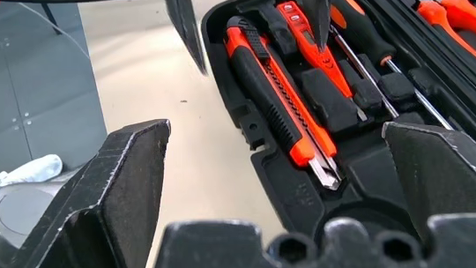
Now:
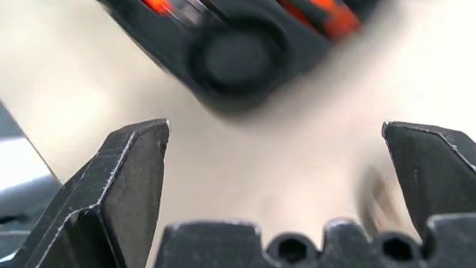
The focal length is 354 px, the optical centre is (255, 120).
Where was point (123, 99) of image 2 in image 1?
hidden
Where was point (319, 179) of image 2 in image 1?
out of view
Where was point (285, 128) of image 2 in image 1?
out of view
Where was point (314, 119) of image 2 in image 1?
out of view
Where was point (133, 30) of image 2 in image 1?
[270, 189]
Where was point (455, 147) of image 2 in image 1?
on the gripper
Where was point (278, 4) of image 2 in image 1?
hidden
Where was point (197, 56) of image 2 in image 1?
hidden
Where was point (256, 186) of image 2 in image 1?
out of view
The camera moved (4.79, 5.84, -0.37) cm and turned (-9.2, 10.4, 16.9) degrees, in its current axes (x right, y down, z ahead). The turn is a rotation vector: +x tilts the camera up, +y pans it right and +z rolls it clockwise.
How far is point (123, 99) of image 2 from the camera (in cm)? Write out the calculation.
Match in image 1: hidden, so can't triangulate
Estimated depth ≈ 20.6 cm
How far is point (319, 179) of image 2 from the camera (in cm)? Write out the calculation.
Match in image 1: out of view, so can't triangulate
Estimated depth ≈ 18.2 cm
